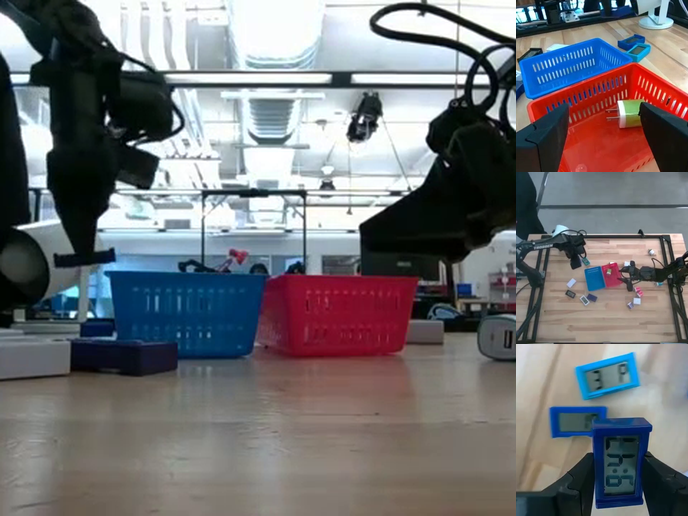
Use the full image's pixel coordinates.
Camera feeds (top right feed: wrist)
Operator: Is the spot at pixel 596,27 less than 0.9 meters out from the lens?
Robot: Yes
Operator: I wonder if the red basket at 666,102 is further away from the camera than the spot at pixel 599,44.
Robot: No
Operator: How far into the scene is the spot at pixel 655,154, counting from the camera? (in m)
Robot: I'd estimate 0.090 meters.
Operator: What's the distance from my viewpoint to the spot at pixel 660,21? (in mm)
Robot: It's roughly 476 millimeters from the lens.
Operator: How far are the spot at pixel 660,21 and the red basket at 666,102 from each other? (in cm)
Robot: The distance is about 36.5 centimeters.
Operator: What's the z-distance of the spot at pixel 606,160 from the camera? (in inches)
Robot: It's roughly 7.0 inches from the lens.
